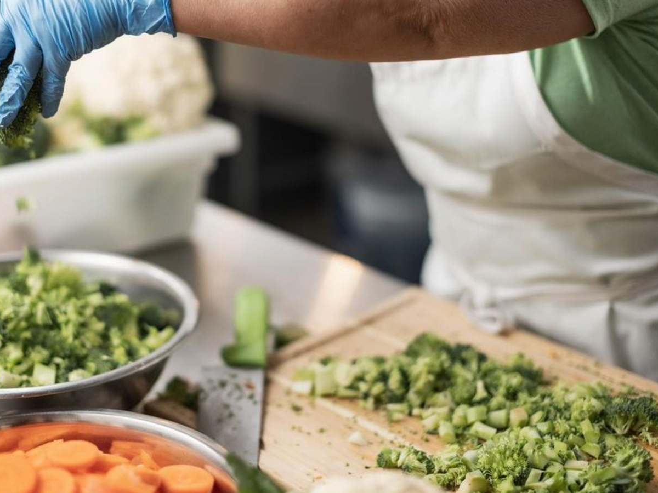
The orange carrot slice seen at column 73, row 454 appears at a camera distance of 36 inches.
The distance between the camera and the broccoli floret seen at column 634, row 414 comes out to 40 inches.
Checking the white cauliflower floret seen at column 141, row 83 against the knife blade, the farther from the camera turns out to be the white cauliflower floret.
